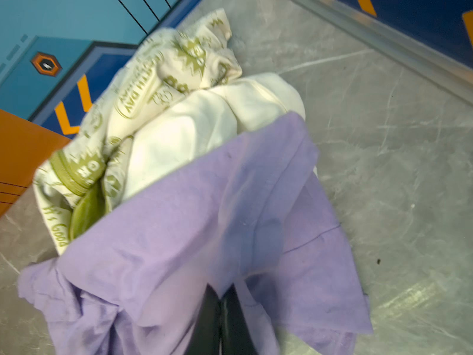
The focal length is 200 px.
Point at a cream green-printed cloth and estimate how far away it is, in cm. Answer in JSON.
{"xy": [178, 63], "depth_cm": 23.6}
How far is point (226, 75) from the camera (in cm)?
28.3
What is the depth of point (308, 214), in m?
0.18
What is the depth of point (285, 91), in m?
0.23
